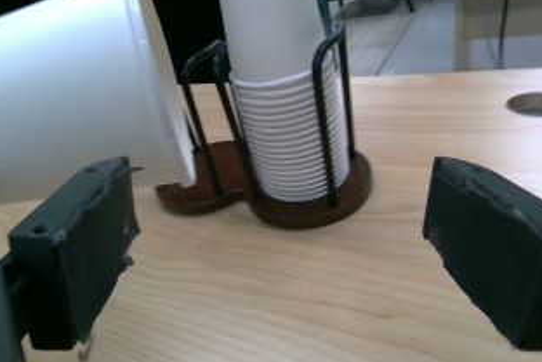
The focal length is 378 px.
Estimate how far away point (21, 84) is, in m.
0.10
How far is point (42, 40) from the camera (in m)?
0.10
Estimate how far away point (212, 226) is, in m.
0.31
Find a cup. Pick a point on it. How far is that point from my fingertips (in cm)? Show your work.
Where the fingertips would meet: at (278, 185), depth ≈ 11.2 cm
Cup: at (30, 112), depth ≈ 10.5 cm
Ahead = object depth − fingertip depth = 10.5 − 11.2 = -0.7 cm
Right of the fingertips ≈ -7.0 cm
Down from the fingertips ≈ -2.1 cm
Total distance = √(ahead² + right² + down²) = √((-0.7)² + (-7.0)² + (-2.1)²) = 7.3 cm
